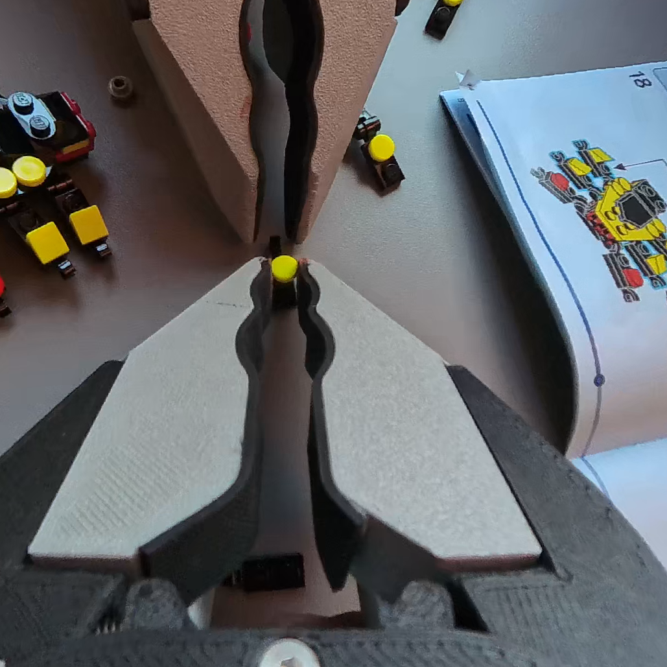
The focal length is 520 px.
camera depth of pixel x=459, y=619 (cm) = 6.4
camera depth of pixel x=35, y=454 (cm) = 7.4
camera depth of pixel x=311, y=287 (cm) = 12.1
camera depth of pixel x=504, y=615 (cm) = 6.2
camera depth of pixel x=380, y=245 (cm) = 16.6
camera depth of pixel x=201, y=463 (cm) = 7.5
